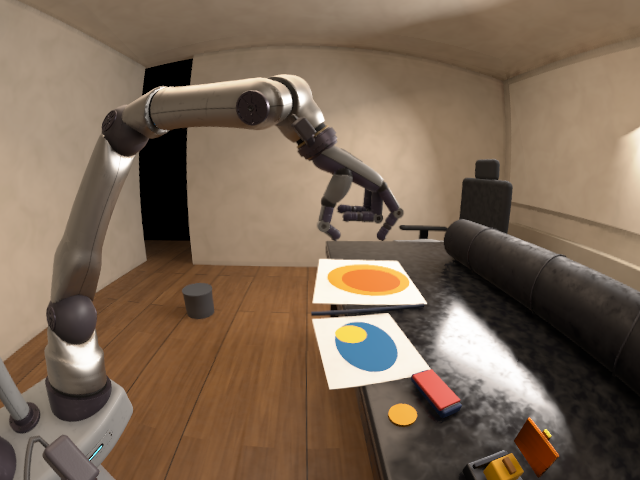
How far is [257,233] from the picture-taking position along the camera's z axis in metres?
3.46

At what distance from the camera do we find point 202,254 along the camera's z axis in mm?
3492

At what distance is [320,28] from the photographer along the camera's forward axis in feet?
7.91

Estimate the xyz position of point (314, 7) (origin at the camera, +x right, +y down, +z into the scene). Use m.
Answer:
(-0.055, -2.323, 1.966)

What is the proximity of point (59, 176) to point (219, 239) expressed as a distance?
2225mm

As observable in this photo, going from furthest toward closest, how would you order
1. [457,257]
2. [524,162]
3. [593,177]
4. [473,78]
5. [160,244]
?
[160,244]
[473,78]
[524,162]
[593,177]
[457,257]

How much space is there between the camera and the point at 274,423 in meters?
1.16

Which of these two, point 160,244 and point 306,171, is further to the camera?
point 160,244

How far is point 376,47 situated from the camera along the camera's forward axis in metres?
2.82

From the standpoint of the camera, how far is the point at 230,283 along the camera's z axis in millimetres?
2949

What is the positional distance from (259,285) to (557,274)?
9.028ft

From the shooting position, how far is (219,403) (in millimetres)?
1257

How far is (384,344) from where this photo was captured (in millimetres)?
742

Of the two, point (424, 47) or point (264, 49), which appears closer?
point (424, 47)

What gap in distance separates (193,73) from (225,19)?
108.1cm

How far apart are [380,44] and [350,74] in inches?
22.97

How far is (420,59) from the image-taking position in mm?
2947

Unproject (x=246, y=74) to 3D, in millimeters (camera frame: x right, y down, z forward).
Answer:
(-956, -2153, 2934)

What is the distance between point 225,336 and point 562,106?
4.28 m

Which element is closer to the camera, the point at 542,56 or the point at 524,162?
the point at 542,56

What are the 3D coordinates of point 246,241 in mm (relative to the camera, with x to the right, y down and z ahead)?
(-979, 20, 3475)

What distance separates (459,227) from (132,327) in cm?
262.8

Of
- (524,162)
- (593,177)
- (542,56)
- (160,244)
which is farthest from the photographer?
(160,244)
